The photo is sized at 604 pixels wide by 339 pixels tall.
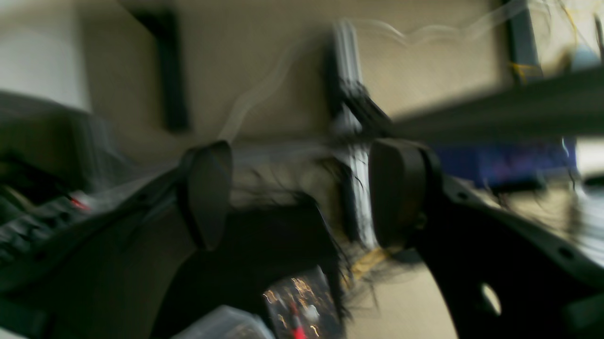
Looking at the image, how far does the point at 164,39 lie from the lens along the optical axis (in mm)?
638

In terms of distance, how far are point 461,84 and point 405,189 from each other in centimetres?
78.1

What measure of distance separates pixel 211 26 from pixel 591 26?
1.02 m

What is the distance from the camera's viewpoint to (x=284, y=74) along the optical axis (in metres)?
0.68

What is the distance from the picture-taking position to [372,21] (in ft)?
2.24

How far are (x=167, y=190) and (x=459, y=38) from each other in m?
0.85

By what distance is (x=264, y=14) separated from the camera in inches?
25.96

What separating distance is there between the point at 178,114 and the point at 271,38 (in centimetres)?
30.6

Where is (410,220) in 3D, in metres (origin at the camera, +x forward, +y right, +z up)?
(0.079, 0.032, -0.015)

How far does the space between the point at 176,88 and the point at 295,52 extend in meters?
0.32

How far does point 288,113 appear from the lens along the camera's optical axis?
2.246 feet

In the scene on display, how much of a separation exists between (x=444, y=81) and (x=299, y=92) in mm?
400

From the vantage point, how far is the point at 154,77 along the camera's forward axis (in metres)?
0.64

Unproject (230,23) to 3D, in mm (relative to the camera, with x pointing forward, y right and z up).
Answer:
(654, -196, 382)

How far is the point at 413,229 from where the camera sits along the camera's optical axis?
81 mm

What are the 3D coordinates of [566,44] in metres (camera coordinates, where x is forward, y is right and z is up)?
(0.679, 0.703, 0.346)

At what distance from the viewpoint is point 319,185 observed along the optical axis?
0.77 metres

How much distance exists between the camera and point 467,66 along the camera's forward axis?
699 mm
